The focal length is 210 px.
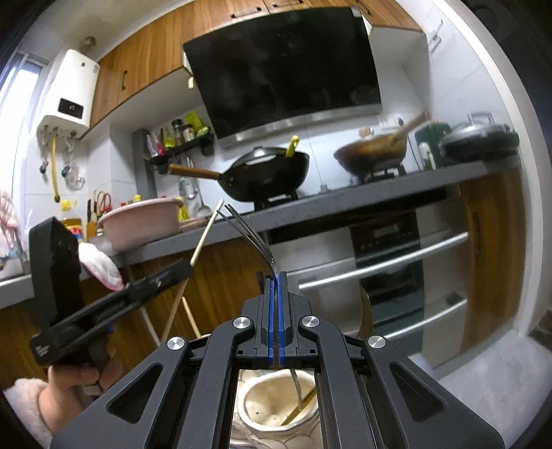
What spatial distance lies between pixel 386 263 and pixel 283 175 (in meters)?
0.42

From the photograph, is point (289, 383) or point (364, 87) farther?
point (364, 87)

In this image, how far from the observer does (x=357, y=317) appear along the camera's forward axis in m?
0.50

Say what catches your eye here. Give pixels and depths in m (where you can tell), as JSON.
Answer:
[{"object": "pink basin", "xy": [141, 223], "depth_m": 0.510}, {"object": "handle", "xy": [297, 387]}, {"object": "gold utensil", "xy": [297, 411]}, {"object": "silver fork", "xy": [247, 230]}, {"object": "cream pot", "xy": [273, 411]}]

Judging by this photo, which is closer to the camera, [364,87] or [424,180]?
[424,180]

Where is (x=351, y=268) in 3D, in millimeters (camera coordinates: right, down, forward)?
(183, 99, 494)

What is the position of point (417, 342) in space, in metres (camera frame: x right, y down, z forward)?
(0.436, 0.352, 0.477)

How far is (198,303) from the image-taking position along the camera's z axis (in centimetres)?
54.9

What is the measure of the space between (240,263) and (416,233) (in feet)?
1.52

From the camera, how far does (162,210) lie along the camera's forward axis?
1.827ft

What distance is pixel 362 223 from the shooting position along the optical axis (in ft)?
1.59

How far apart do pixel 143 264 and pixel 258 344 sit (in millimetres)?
637

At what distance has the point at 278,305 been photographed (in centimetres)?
9.6

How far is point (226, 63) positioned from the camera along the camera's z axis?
755 mm

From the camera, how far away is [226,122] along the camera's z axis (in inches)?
37.47

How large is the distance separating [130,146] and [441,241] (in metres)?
1.56

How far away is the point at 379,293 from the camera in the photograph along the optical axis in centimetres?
49.0

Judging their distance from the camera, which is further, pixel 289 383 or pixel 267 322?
pixel 289 383
